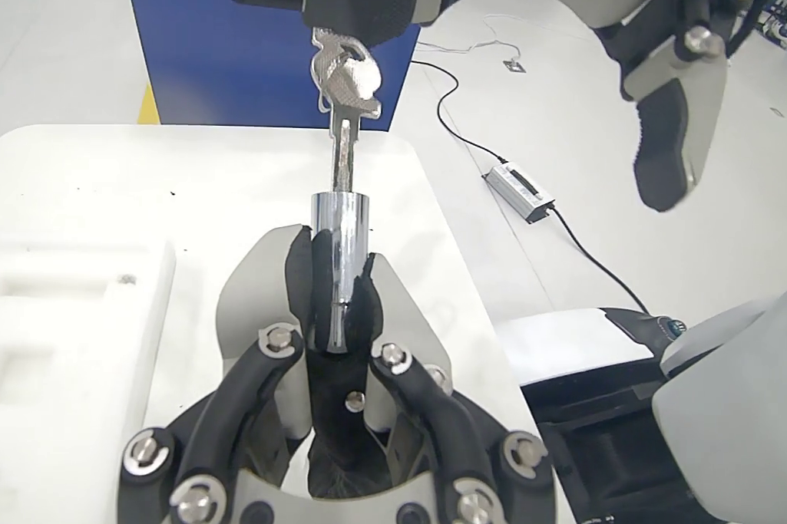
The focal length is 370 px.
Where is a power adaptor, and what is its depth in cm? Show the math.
Position in the image: (517, 185)
Endpoints: (492, 168), (546, 216)
Apparent span = √((546 − 492)² + (216 − 168)²) = 72 px
Physical span ≈ 28.9 cm
Depth = focal length × physical span / apparent span = 370 × 28.9 / 72 = 148.5 cm
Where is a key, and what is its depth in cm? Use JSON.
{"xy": [345, 80], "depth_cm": 12.0}
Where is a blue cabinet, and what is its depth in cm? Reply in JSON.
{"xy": [237, 42], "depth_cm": 52.3}
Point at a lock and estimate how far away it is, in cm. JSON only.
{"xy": [341, 250], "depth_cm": 10.8}
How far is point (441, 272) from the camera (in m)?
0.458
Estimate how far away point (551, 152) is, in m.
1.780
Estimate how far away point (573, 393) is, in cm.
72.6
